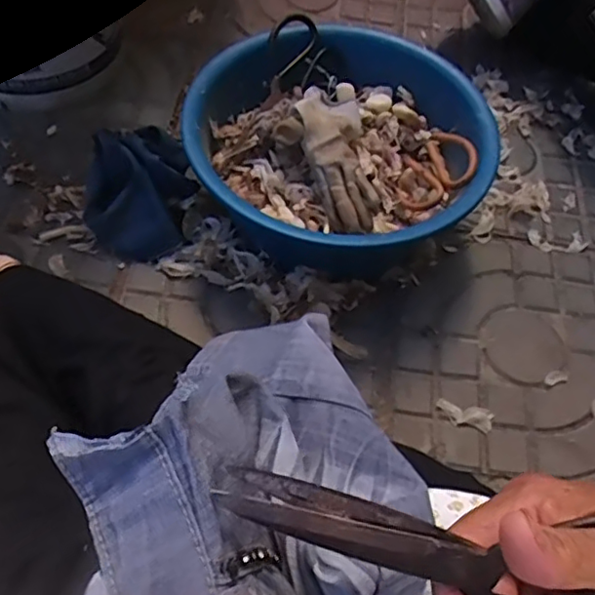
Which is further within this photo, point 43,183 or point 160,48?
point 160,48

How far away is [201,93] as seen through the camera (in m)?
0.664

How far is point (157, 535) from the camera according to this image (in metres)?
0.222

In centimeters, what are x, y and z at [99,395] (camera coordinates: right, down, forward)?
(-15.2, 7.5, 46.0)

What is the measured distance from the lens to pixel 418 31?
0.939 metres

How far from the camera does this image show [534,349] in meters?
0.665

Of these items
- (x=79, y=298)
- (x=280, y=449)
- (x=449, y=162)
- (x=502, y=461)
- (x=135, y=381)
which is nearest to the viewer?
(x=280, y=449)

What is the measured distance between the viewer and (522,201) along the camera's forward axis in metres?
0.759

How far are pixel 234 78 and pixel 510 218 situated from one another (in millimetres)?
379

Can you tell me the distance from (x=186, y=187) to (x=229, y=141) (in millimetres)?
73

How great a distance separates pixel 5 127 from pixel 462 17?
0.692 m

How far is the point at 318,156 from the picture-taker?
624mm

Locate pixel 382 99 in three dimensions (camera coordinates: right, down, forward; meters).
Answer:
(0.107, -0.247, 0.750)

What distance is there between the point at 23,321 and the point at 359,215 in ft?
1.077

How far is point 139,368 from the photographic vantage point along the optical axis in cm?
45.9

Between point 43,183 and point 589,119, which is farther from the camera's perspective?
point 589,119

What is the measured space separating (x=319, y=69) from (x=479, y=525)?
634mm

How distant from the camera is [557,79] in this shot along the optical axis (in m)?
0.857

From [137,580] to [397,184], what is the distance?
1.792 ft

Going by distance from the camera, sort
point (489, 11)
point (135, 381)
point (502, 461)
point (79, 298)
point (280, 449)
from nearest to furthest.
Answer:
point (280, 449)
point (135, 381)
point (79, 298)
point (502, 461)
point (489, 11)

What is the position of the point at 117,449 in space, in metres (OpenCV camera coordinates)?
(-0.068, 0.057, 0.227)

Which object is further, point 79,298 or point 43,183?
point 43,183

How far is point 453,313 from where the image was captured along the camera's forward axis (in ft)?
2.253
